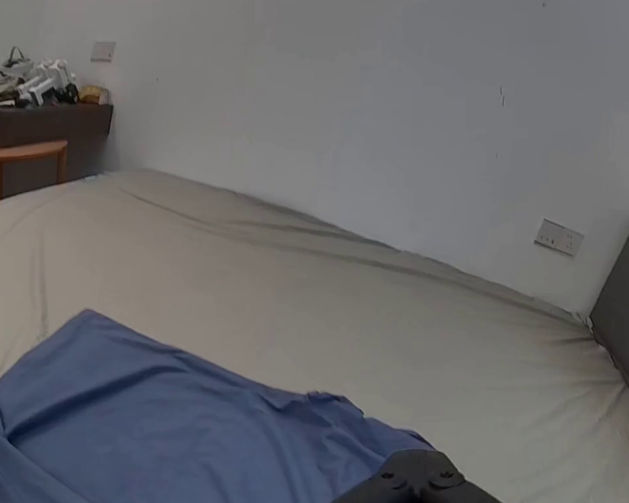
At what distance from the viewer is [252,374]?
58.4 cm

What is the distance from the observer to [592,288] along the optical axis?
1.124m

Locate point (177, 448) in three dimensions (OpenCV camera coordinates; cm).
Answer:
(-19.1, 23.9, 42.2)

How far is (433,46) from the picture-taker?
1119 mm

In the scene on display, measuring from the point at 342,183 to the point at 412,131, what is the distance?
1.013 feet

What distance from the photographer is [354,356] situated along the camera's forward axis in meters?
0.681

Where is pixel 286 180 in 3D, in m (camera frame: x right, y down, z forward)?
(-0.110, -0.266, 1.413)

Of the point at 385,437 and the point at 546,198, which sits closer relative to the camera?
the point at 385,437

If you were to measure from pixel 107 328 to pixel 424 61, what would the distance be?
118.4 centimetres

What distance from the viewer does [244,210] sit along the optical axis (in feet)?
4.316

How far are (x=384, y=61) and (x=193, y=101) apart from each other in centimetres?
78.0

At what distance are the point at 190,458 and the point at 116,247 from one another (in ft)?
2.081

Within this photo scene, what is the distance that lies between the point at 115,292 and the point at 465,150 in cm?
110.9

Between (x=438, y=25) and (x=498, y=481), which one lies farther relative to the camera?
(x=438, y=25)

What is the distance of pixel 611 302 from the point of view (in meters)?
0.987

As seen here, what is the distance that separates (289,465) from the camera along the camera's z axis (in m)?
0.430

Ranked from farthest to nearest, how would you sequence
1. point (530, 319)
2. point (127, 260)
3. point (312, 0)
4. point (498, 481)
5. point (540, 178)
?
point (312, 0) > point (540, 178) > point (530, 319) > point (127, 260) > point (498, 481)

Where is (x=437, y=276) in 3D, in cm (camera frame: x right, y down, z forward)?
(40.2, 7.9, 117.2)

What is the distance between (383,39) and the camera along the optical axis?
116.6 centimetres

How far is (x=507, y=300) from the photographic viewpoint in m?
1.127

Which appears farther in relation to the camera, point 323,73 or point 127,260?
point 323,73

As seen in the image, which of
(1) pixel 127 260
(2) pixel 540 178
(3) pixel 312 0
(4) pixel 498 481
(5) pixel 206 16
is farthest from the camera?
(5) pixel 206 16

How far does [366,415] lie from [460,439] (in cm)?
16.1
